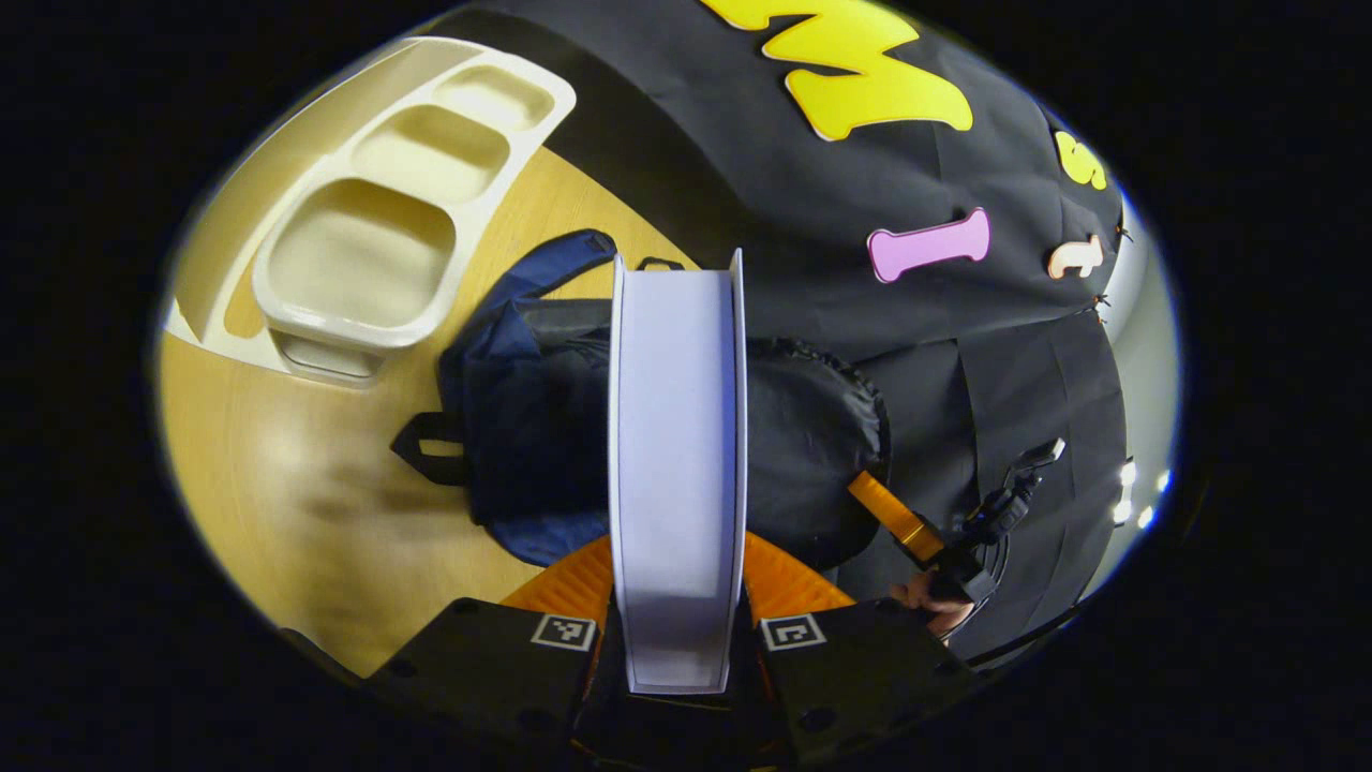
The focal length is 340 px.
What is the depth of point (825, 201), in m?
0.42
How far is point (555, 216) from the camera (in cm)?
36.7
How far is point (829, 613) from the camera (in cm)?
6.4
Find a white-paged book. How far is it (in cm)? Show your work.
Pixel: (679, 371)
Edges: (609, 472), (745, 472)
Size in pixels = 745 - 609 = 136 px
Actual size ≈ 3.9 cm
Depth = focal length · actual size / size in pixels = 340 · 3.9 / 136 = 9.8 cm
